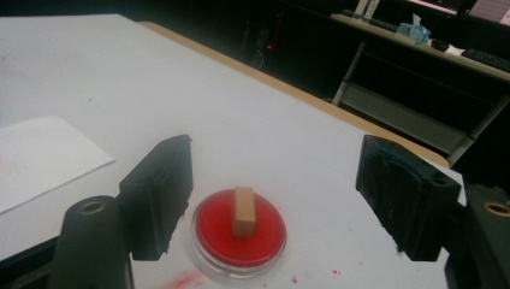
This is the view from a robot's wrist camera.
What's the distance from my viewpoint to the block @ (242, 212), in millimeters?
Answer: 198 millimeters.
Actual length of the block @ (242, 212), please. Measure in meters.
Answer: 0.040 meters.
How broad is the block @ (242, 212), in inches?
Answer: 0.7 inches.
